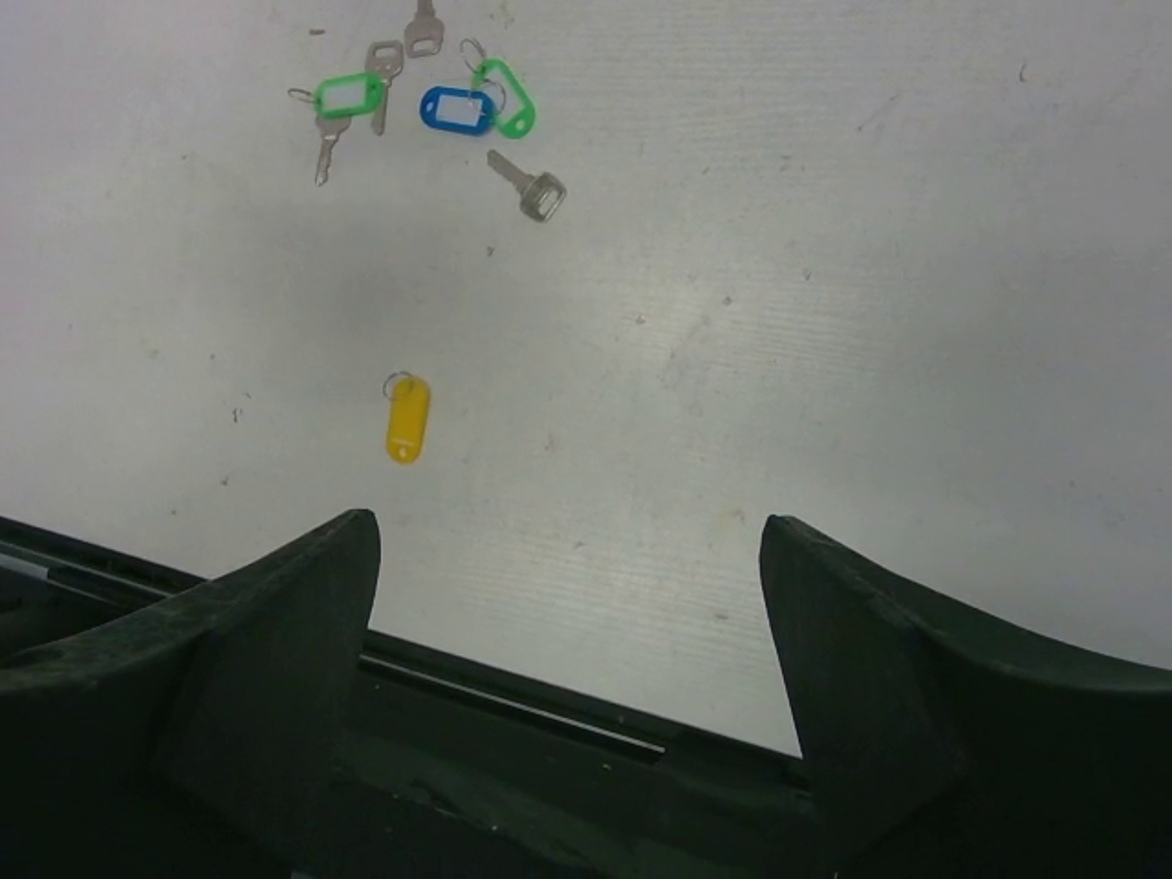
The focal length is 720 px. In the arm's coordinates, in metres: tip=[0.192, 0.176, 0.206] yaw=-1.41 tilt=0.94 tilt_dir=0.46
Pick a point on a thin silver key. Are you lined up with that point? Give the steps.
Thin silver key: at (542, 193)
Spot straight below the gripper: (736, 482)
Error right in the image ≈ -0.099 m
Error up in the image ≈ 0.149 m
Image right, in the arm's axes = (cos(yaw), sin(yaw)) = (cos(-1.41), sin(-1.41)) = (0.160, -0.987)
Image up, in the arm's axes = (-sin(yaw), cos(yaw)) = (0.987, 0.160)
Move = error right × image right + error up × image up = -0.099 × (0.160, -0.987) + 0.149 × (0.987, 0.160) = (0.131, 0.122) m
Goal = tip + move = (0.192, 0.176) + (0.131, 0.122) = (0.323, 0.298) m
Distance to move = √(0.131² + 0.122²) = 0.179 m
Lined up (within 0.02 m)? 0.179 ≥ 0.02, so no
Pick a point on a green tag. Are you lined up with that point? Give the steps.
Green tag: at (348, 96)
Spot straight below the gripper: (736, 482)
Error right in the image ≈ -0.223 m
Error up in the image ≈ 0.222 m
Image right, in the arm's axes = (cos(yaw), sin(yaw)) = (cos(-1.41), sin(-1.41)) = (0.160, -0.987)
Image up, in the arm's axes = (-sin(yaw), cos(yaw)) = (0.987, 0.160)
Move = error right × image right + error up × image up = -0.223 × (0.160, -0.987) + 0.222 × (0.987, 0.160) = (0.183, 0.256) m
Goal = tip + move = (0.192, 0.176) + (0.183, 0.256) = (0.375, 0.432) m
Distance to move = √(0.183² + 0.256²) = 0.315 m
Lined up (within 0.02 m)? 0.315 ≥ 0.02, so no
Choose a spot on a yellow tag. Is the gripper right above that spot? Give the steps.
Yellow tag: at (409, 394)
Spot straight below the gripper: (736, 482)
Error right in the image ≈ -0.182 m
Error up in the image ≈ 0.046 m
Image right, in the arm's axes = (cos(yaw), sin(yaw)) = (cos(-1.41), sin(-1.41)) = (0.160, -0.987)
Image up, in the arm's axes = (-sin(yaw), cos(yaw)) = (0.987, 0.160)
Move = error right × image right + error up × image up = -0.182 × (0.160, -0.987) + 0.046 × (0.987, 0.160) = (0.016, 0.187) m
Goal = tip + move = (0.192, 0.176) + (0.016, 0.187) = (0.208, 0.363) m
Distance to move = √(0.016² + 0.187²) = 0.188 m
Lined up (within 0.02 m)? 0.188 ≥ 0.02, so no
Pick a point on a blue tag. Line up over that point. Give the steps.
Blue tag: at (442, 99)
Spot straight below the gripper: (736, 482)
Error right in the image ≈ -0.160 m
Error up in the image ≈ 0.208 m
Image right, in the arm's axes = (cos(yaw), sin(yaw)) = (cos(-1.41), sin(-1.41)) = (0.160, -0.987)
Image up, in the arm's axes = (-sin(yaw), cos(yaw)) = (0.987, 0.160)
Move = error right × image right + error up × image up = -0.160 × (0.160, -0.987) + 0.208 × (0.987, 0.160) = (0.180, 0.191) m
Goal = tip + move = (0.192, 0.176) + (0.180, 0.191) = (0.372, 0.367) m
Distance to move = √(0.180² + 0.191²) = 0.262 m
Lined up to begin with (within 0.02 m)? 0.262 ≥ 0.02, so no
